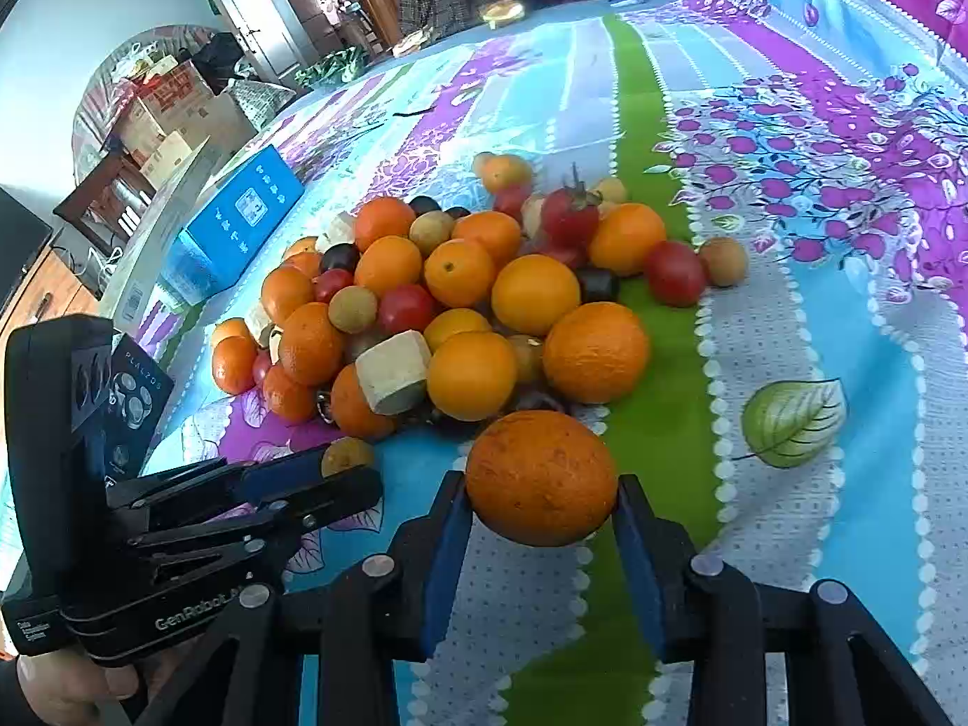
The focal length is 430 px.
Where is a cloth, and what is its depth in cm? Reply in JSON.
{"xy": [823, 540], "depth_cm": 10.7}
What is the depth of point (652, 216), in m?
0.198
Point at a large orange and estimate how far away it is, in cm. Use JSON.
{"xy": [541, 477], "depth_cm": 10.2}
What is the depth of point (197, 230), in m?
0.298
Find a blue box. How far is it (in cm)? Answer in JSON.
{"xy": [238, 218], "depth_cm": 34.8}
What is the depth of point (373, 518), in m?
0.168
